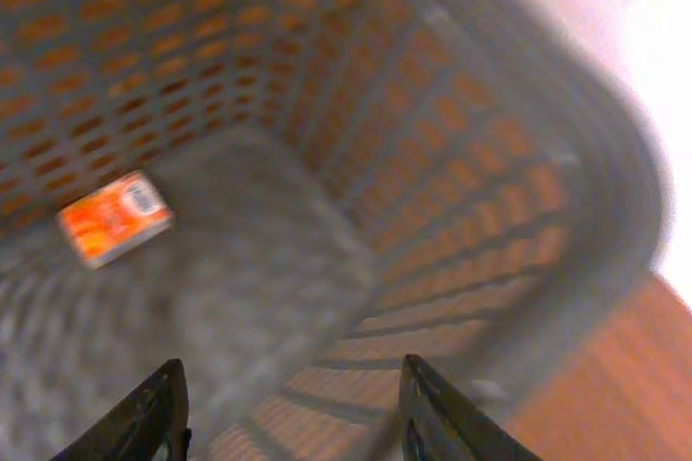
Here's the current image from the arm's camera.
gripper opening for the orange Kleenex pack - 3.2 in
